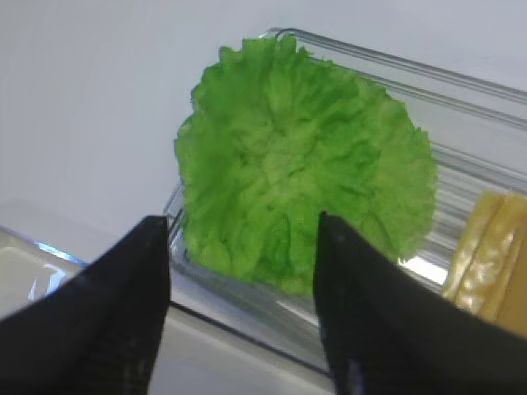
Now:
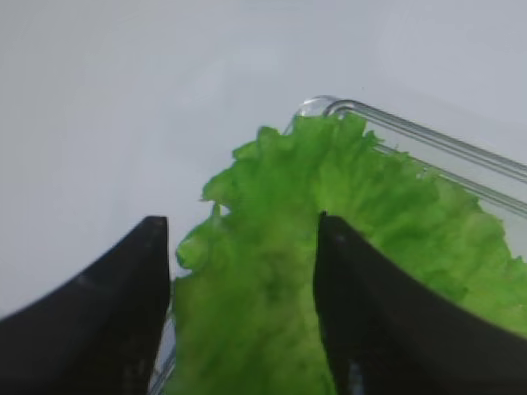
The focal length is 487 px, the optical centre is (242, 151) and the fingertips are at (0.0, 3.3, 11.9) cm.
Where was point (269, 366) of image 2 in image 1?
[245, 207]
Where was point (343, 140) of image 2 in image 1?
[282, 54]
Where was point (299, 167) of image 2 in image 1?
[252, 74]
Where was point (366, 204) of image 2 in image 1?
[305, 99]
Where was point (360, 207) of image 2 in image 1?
[301, 101]
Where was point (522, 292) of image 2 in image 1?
[419, 151]
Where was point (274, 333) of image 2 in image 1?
[247, 185]
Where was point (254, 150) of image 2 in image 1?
[221, 64]
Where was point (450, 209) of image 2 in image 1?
[368, 99]
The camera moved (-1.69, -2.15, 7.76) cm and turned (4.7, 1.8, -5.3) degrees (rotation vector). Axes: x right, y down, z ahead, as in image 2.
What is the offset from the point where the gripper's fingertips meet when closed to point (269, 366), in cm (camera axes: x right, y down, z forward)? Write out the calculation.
Match in image 1: (245, 207)
Lens distortion: small
With the camera's turn undone = (245, 207) rotated by (-4.7, -1.8, 5.3) degrees = (223, 247)
Disparity in y = 247 - 366 = -119 px
Pixels from centre = 247 - 151 = 96 px
Depth = (focal length × move down - pixels from centre × move ahead) / disparity = (487 × (-2.15) - 96 × 7.76) / (-119) = (-1047.05 - 744.96) / (-119) = -1792.01 / (-119) = 15.1 cm
Right of the camera = (x - centre x) × depth / focal length = (269 - 242) × 15.1 / 487 = 0.8 cm
Down from the camera = (y - centre y) × depth / focal length = (366 - 151) × 15.1 / 487 = 6.7 cm
From the fingertips = (right, down, depth) - fingertips = (0.8, 6.7, 15.1) - (0.0, 3.3, 11.9) = (0.8, 3.4, 3.2) cm
Between the fingers? no
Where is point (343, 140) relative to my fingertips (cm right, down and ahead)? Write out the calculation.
Match in image 1: (282, 54)
Lens distortion: small
With the camera's turn undone = (282, 54) rotated by (-4.7, -1.8, 5.3) degrees = (273, 98)
Disparity in x = 273 - 343 = -70 px
Pixels from centre = 273 - 242 = 31 px
Depth = (focal length × move right - pixels from centre × move ahead) / disparity = (487 × (-1.69) - 31 × 7.76) / (-70) = (-823.03 - 240.56) / (-70) = -1063.59 / (-70) = 15.2 cm
Right of the camera = (x - centre x) × depth / focal length = (343 - 242) × 15.2 / 487 = 3.2 cm
Down from the camera = (y - centre y) × depth / focal length = (140 - 151) × 15.2 / 487 = -0.3 cm
From the fingertips = (right, down, depth) - fingertips = (3.2, -0.3, 15.2) - (0.0, 3.3, 11.9) = (3.2, -3.6, 3.3) cm
Between the fingers? no
